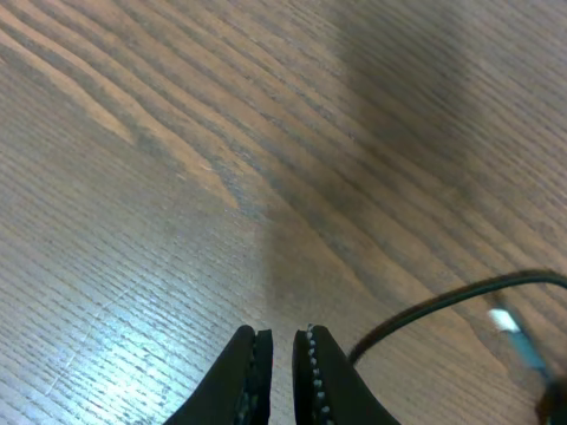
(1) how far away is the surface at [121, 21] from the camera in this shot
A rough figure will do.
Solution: 19 cm.
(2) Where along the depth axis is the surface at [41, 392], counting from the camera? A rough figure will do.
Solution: I'd say 18 cm.
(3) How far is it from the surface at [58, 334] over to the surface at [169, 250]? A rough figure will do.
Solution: About 6 cm apart.
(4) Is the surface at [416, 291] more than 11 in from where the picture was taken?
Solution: no
